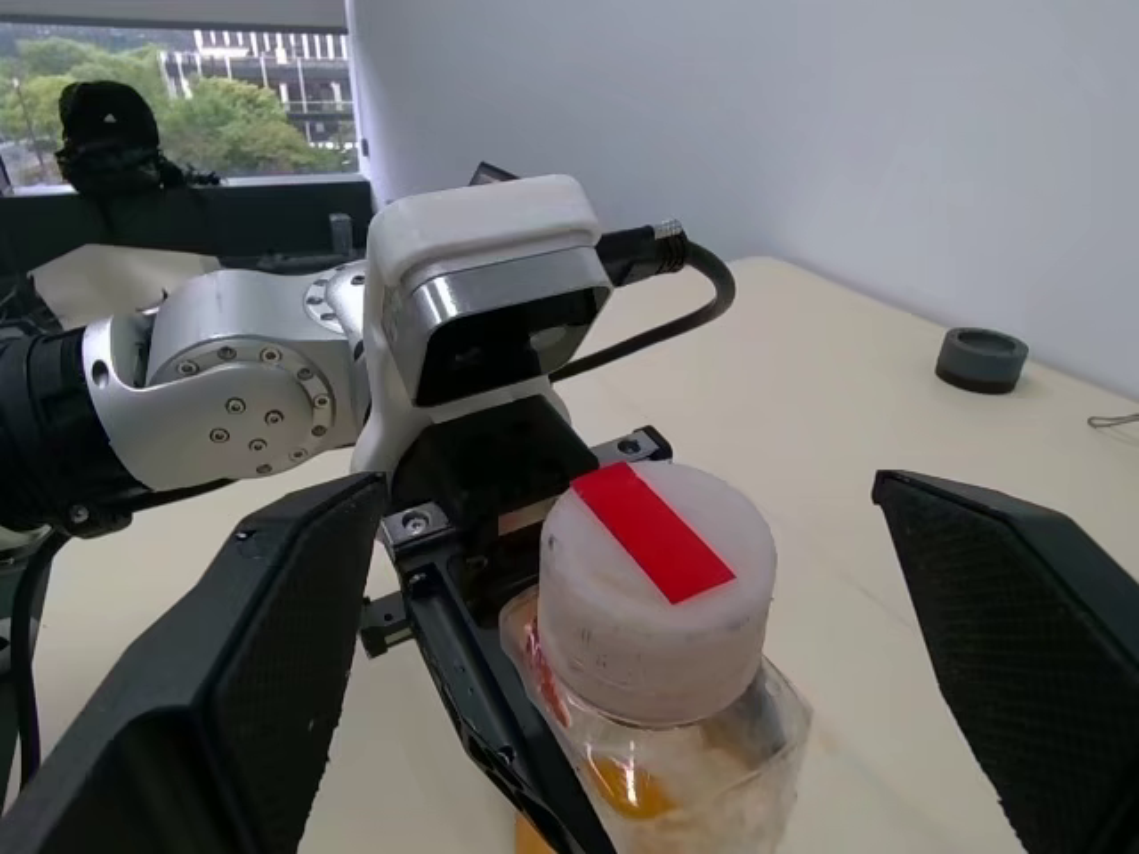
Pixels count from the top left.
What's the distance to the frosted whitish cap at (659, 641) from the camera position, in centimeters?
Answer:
10.3 cm.
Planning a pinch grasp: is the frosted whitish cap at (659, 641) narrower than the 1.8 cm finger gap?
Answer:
No.
